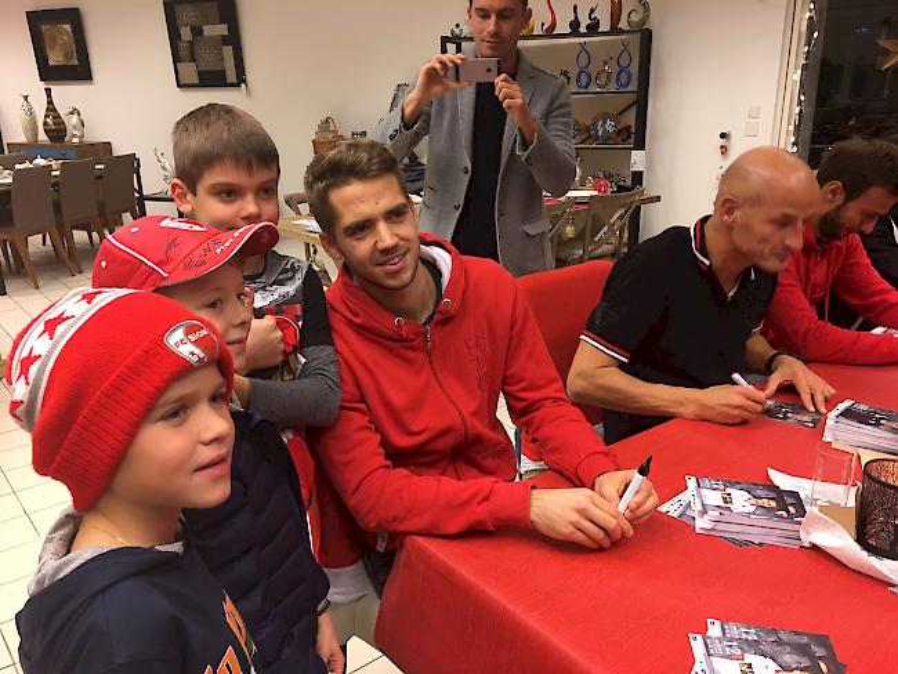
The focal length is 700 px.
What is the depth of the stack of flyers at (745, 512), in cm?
119.8
